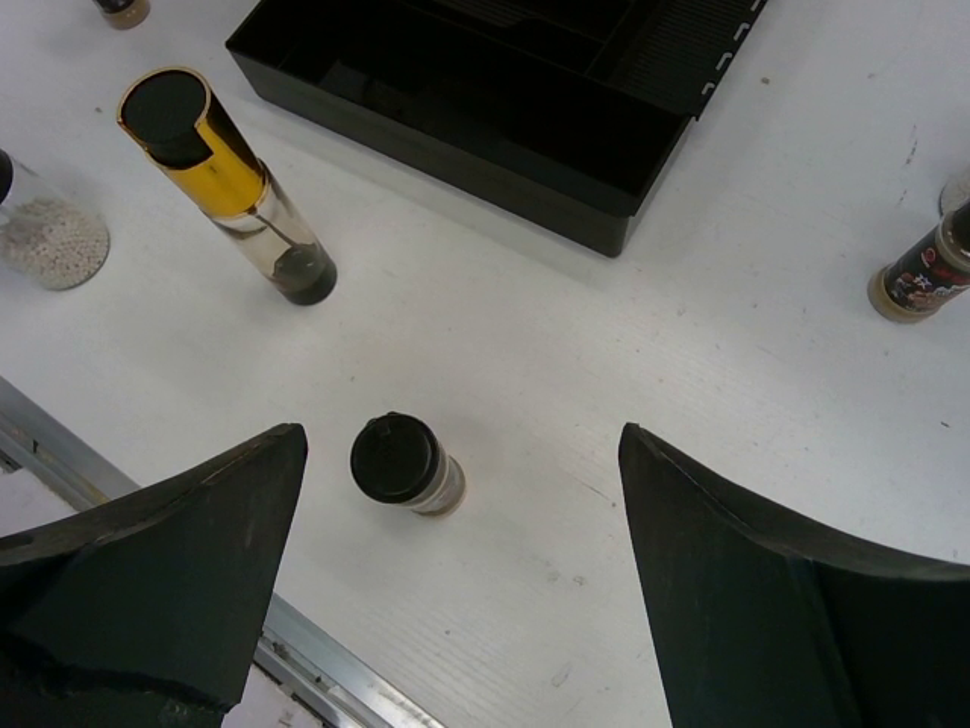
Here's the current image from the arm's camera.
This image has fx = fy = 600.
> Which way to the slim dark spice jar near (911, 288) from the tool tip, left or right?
For the slim dark spice jar near (911, 288), it's right.
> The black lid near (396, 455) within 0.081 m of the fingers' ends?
Nope.
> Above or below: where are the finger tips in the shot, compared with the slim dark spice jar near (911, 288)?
In the shot, the finger tips are below the slim dark spice jar near (911, 288).
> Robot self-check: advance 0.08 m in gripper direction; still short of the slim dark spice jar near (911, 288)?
Yep.
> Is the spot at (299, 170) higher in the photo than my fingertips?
Yep.
